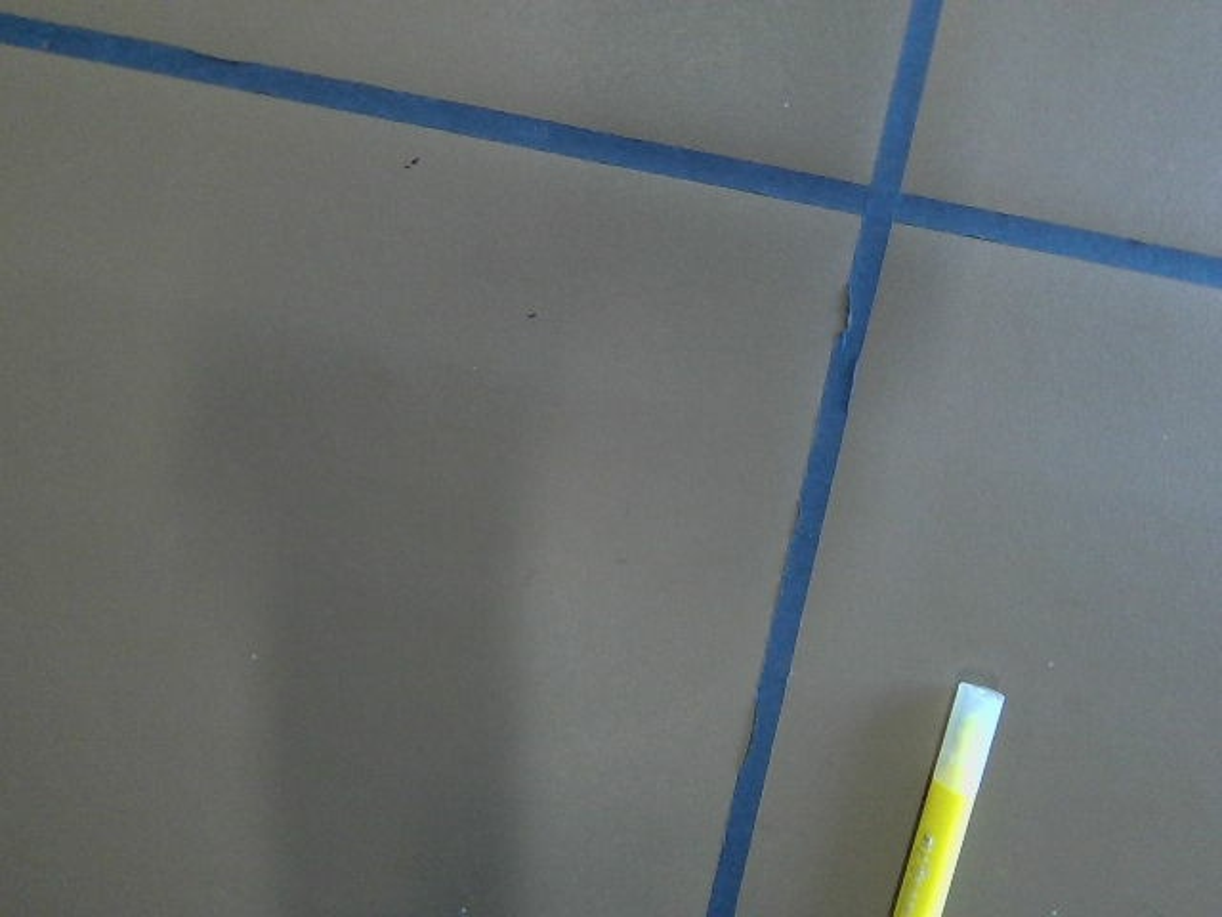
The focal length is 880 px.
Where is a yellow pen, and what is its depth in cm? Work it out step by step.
Pixel: (978, 705)
Edge pixels: (927, 798), (971, 811)
Size in pixels = √((971 − 927)² + (811 − 798)²) = 46 px
Physical size ≈ 1.5 cm
Depth = focal length × physical size ÷ size in pixels = 880 × 1.5 ÷ 46 = 28.7 cm
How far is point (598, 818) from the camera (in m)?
0.323
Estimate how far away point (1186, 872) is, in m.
0.325
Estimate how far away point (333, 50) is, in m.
0.297
